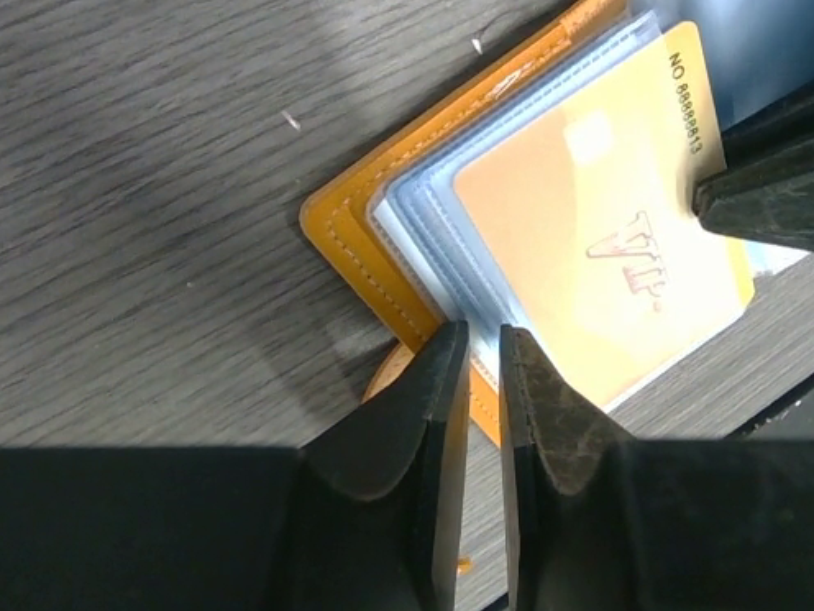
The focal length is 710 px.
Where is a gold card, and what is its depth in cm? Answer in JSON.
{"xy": [629, 283], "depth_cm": 15.8}
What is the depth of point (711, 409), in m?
0.23
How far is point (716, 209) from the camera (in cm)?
14.7
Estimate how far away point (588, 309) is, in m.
0.16
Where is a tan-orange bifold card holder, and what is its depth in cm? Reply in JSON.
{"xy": [335, 222], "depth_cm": 12.4}
